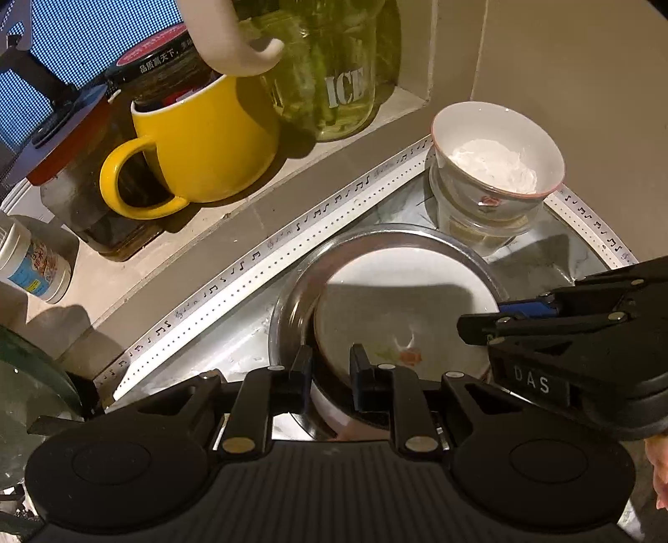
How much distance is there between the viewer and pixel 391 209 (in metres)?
0.32

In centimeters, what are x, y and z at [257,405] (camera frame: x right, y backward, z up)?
(-1.9, -7.6, -3.4)

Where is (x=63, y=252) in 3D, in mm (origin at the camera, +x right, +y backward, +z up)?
(-235, -200, 22)

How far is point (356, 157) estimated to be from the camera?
245mm

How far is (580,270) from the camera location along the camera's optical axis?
264mm

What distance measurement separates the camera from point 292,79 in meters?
0.17

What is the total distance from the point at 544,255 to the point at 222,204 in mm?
333

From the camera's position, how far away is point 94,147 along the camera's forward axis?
12.8cm

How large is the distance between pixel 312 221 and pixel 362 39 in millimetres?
157

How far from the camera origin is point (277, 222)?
0.24 m

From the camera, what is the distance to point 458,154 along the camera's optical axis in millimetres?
261

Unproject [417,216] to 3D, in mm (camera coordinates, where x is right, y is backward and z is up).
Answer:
(97, -332, 67)

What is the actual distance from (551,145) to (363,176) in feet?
0.58

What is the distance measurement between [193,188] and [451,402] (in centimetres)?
18.5

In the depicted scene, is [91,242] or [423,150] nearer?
[91,242]

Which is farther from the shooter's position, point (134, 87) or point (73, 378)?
point (73, 378)

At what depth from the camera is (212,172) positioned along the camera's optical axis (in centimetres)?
17.6

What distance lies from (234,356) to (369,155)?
223 millimetres

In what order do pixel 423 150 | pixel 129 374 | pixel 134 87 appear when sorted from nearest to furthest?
1. pixel 134 87
2. pixel 129 374
3. pixel 423 150

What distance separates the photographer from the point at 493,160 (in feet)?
0.84

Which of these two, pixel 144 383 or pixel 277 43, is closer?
pixel 277 43

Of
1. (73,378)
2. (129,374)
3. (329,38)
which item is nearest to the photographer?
(329,38)

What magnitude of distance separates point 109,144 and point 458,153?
11.13 inches
